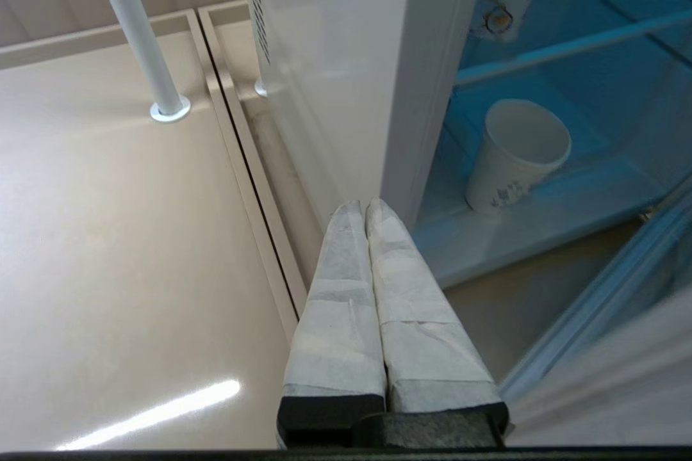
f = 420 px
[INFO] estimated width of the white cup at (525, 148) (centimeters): 6.3
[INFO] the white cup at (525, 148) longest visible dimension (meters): 0.092
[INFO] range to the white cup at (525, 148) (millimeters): 372
